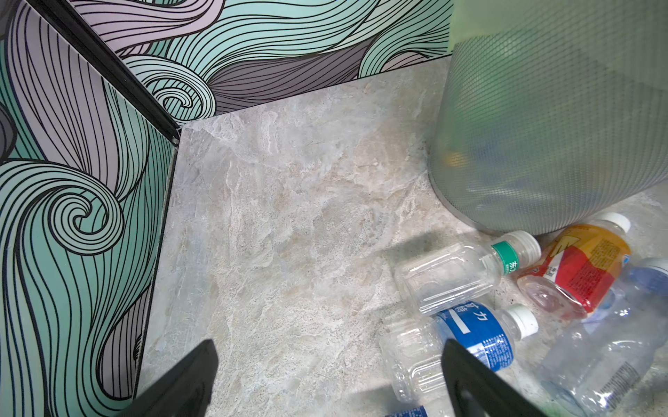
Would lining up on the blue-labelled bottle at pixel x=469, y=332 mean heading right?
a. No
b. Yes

b

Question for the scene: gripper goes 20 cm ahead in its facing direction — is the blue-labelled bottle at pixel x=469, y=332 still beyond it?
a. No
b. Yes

a

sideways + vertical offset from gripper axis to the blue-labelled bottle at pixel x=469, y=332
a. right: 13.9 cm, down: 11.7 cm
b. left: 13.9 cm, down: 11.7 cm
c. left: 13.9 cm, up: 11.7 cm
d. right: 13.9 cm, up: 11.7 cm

a

